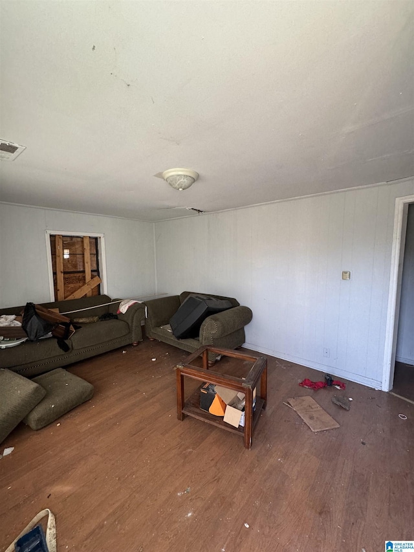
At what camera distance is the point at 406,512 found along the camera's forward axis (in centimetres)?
127

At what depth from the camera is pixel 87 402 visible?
2.25 meters

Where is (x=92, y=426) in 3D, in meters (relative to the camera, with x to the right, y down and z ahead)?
(-0.99, 1.29, 1.95)

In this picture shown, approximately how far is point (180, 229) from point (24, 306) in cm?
270

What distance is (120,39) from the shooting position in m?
0.77

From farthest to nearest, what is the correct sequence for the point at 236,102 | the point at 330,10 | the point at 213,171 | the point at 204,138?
1. the point at 213,171
2. the point at 204,138
3. the point at 236,102
4. the point at 330,10

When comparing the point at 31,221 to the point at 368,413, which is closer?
the point at 368,413

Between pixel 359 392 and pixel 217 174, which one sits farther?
pixel 359 392

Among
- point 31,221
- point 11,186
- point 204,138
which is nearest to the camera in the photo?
point 204,138

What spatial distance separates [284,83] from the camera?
0.96m

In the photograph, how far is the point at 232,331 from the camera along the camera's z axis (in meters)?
3.02

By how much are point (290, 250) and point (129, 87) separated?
2540 mm

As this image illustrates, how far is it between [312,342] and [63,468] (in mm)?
2757

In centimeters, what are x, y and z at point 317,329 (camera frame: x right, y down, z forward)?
(140, 68, 286)

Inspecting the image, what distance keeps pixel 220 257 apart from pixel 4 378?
2.95 metres

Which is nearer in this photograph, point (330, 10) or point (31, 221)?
point (330, 10)

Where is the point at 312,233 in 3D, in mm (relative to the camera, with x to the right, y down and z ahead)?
(1308, -523, 2811)

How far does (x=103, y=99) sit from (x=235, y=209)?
103 inches

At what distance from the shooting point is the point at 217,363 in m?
3.05

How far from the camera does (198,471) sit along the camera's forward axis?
154cm

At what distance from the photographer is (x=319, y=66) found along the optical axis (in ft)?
2.91

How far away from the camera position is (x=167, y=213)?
3787mm

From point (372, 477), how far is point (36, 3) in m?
2.75
